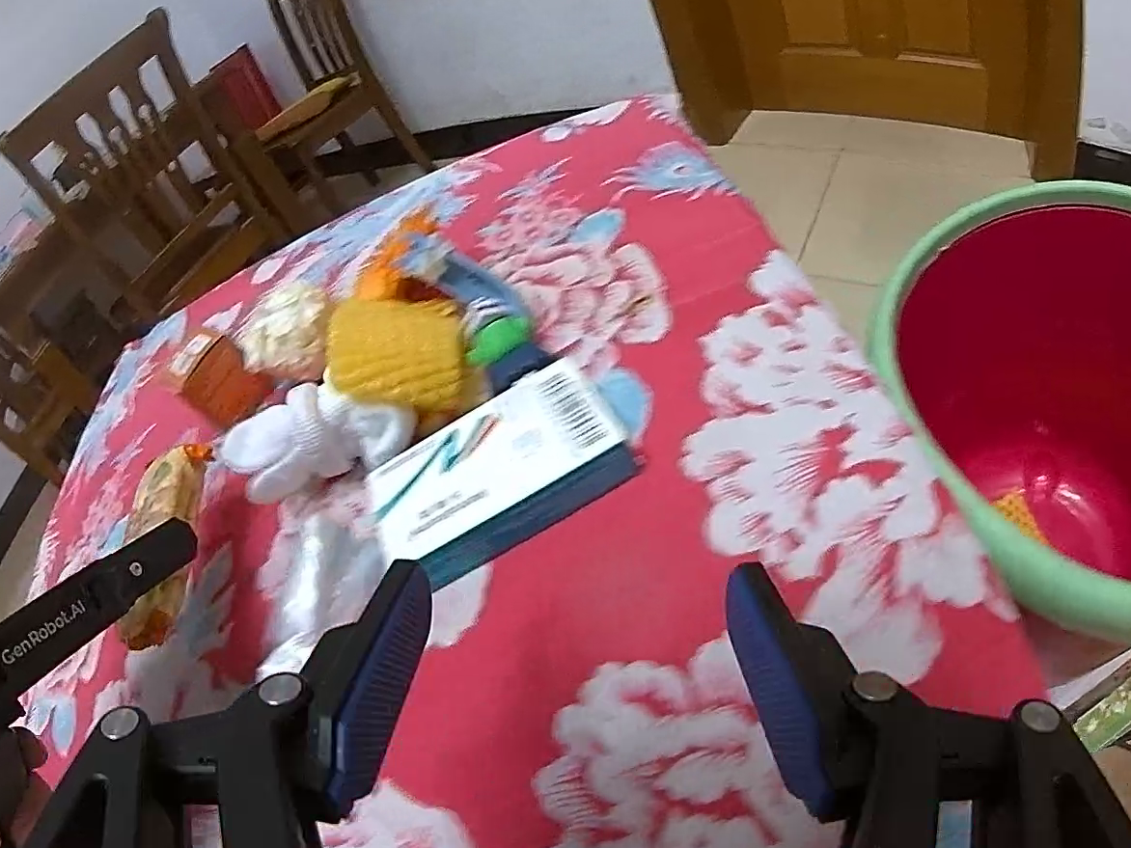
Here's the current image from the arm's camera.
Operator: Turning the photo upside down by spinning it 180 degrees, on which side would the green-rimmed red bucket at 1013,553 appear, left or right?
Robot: left
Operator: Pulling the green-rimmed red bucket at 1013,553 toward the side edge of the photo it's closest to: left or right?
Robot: right
